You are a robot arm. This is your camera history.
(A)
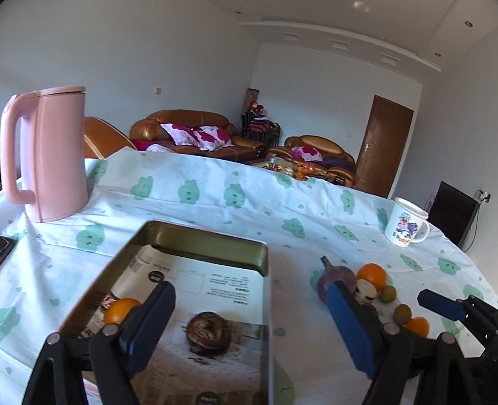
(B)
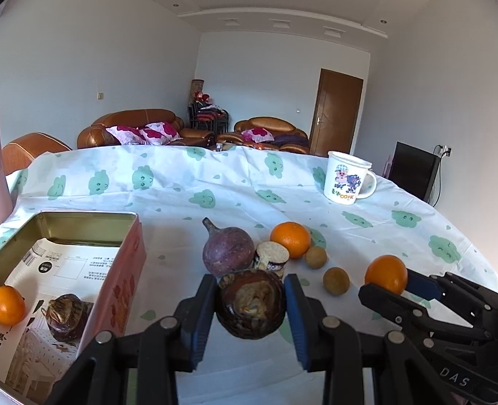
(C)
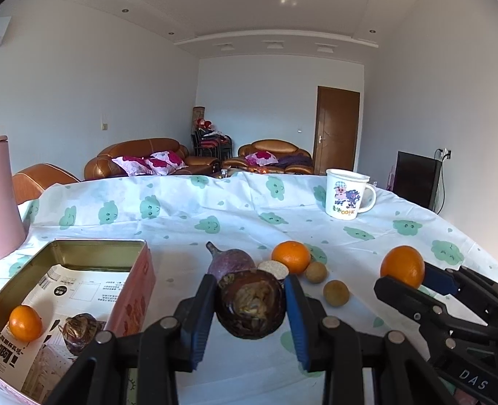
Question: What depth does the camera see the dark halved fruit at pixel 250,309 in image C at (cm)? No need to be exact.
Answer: 10cm.

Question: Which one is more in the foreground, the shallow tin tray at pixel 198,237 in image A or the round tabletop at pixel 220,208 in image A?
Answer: The shallow tin tray.

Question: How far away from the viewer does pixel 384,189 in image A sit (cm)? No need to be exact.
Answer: 394cm.

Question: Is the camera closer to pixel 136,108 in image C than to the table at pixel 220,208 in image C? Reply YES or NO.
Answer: NO.

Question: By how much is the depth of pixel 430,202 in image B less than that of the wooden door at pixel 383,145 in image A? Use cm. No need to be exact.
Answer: 246cm.

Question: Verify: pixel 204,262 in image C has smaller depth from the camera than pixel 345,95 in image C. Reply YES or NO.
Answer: YES.

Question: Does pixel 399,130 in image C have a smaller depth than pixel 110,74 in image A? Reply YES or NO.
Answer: NO.

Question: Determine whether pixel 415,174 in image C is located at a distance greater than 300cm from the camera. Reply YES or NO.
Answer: NO.

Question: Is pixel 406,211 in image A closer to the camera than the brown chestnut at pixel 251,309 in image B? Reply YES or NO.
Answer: NO.

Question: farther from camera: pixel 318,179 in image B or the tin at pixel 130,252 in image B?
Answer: Pixel 318,179 in image B.

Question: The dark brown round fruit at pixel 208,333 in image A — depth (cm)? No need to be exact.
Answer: 15cm.

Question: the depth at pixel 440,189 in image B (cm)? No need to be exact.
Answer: 120cm.

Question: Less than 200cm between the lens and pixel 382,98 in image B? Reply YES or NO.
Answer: NO.

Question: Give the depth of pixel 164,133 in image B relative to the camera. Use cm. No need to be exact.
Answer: 286cm.

